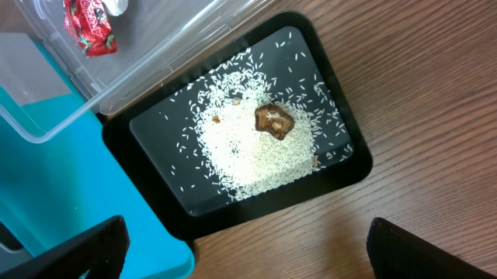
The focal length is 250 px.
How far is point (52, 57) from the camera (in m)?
0.306
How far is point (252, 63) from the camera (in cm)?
27.9
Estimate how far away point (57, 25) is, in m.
0.304
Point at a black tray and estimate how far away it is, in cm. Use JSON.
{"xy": [189, 225], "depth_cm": 35.9}
